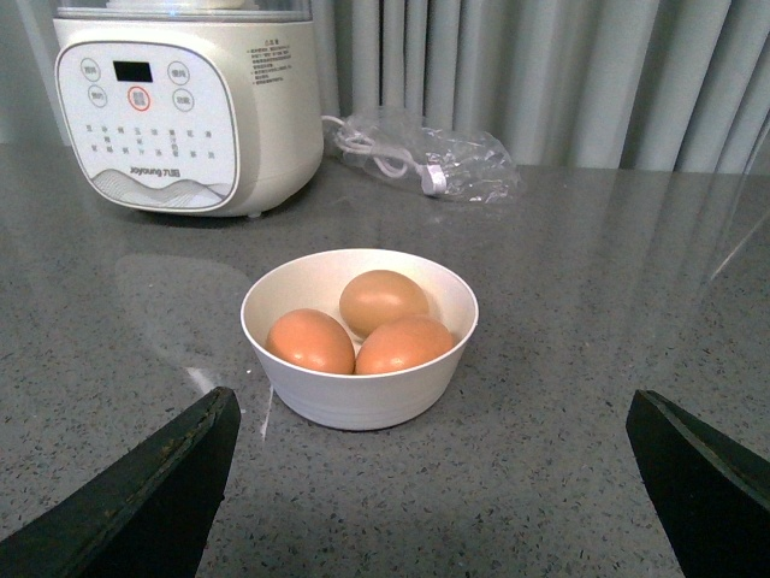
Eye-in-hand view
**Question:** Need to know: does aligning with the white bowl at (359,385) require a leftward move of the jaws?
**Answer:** yes

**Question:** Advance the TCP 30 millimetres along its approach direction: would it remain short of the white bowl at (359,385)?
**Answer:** yes

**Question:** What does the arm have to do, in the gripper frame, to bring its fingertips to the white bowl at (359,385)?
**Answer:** 19 millimetres to the left, 62 millimetres down and 76 millimetres forward

